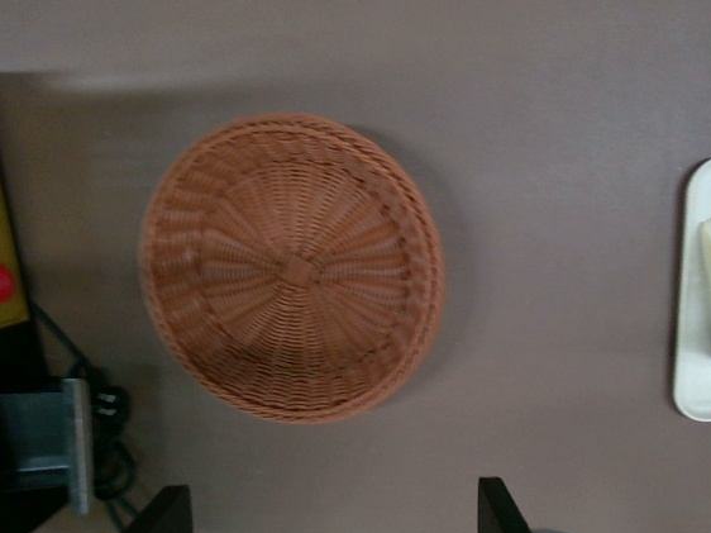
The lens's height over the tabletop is 50.0 cm.
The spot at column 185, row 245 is 2.7 cm above the tabletop.
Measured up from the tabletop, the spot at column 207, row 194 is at 2.8 cm.
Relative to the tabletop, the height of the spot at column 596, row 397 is 0.0 cm.
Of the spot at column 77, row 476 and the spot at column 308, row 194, the spot at column 77, row 476 is higher.
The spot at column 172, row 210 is 4.7 cm above the tabletop.
